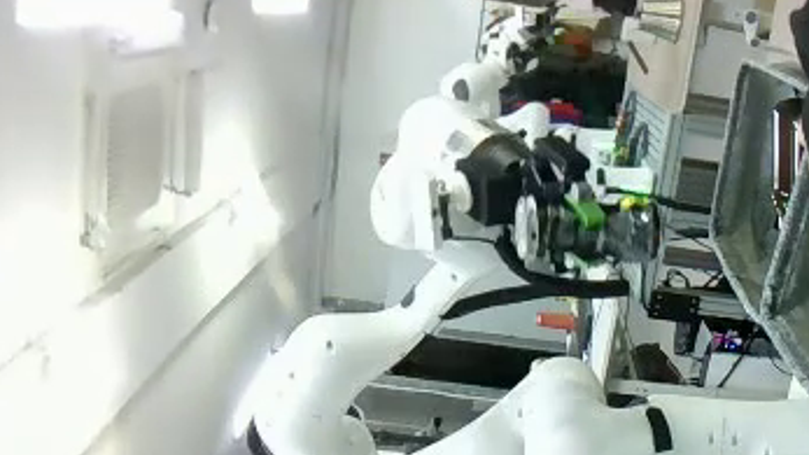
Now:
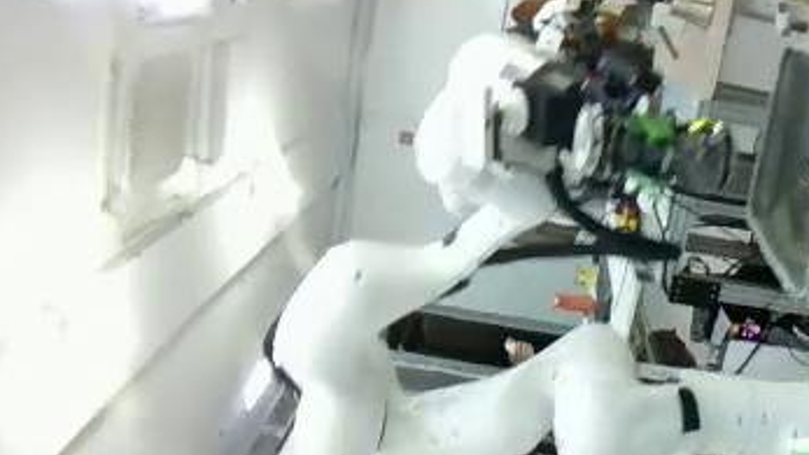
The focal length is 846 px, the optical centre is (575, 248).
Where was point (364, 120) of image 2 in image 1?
[344, 143]
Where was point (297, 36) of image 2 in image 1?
[271, 62]
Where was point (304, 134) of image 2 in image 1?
[282, 160]
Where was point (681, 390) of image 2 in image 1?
[651, 413]
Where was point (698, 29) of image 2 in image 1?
[667, 42]
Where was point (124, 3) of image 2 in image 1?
[96, 37]
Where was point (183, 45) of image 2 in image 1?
[156, 76]
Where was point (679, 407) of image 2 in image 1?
[649, 429]
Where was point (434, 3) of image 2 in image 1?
[410, 24]
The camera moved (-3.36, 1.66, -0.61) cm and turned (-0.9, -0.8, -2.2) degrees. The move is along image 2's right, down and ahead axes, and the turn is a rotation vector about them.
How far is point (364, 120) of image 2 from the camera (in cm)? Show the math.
In image 1: (344, 143)
Lens distortion: small
Without the rotation = (344, 143) rotated by (0.9, 0.8, 2.2) degrees = (361, 121)
Parallax in x = 361 - 364 = -3 px, too small to triangulate
Depth ≈ 574.5 cm
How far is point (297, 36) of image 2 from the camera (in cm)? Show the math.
In image 1: (271, 62)
Lens distortion: too large to triangulate
Depth ≈ 443.8 cm
